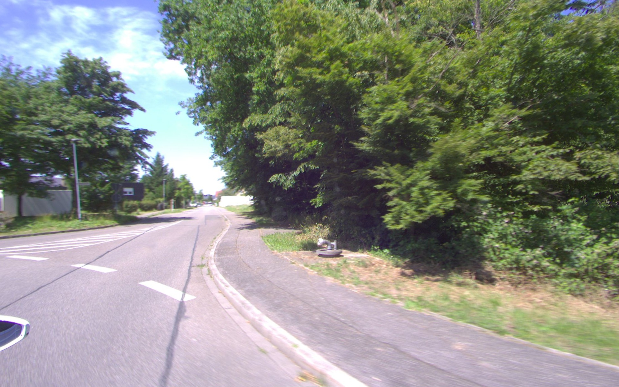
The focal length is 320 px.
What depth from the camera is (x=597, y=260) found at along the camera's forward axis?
5962mm

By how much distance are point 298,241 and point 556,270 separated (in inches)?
258

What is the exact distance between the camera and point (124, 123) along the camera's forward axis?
824 inches

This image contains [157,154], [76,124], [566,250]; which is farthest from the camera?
[157,154]

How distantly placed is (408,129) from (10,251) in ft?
38.7

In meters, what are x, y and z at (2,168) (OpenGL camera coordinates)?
(-19.34, 1.85, -19.91)

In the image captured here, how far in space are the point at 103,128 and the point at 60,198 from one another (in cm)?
1575

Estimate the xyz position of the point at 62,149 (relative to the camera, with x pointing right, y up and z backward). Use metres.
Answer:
(-16.91, 3.25, -21.60)

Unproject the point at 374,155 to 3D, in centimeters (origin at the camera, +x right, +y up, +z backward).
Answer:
(138, 89, -680)

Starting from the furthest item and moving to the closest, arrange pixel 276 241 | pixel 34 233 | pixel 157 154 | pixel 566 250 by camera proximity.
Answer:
pixel 157 154
pixel 34 233
pixel 276 241
pixel 566 250

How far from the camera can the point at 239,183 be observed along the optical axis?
1250 inches

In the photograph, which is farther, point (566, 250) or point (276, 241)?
point (276, 241)

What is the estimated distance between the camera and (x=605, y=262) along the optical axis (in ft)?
20.1

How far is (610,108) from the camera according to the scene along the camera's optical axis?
6.85m

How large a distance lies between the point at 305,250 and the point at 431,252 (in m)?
3.27

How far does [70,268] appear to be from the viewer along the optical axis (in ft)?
23.5

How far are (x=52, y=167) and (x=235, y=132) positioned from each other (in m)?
15.8

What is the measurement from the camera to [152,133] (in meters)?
23.8

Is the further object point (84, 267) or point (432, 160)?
point (84, 267)

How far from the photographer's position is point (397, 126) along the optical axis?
21.4 feet

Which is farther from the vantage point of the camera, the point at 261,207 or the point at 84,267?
the point at 261,207

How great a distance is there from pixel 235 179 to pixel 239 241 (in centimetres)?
1838

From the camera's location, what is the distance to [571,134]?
738 centimetres
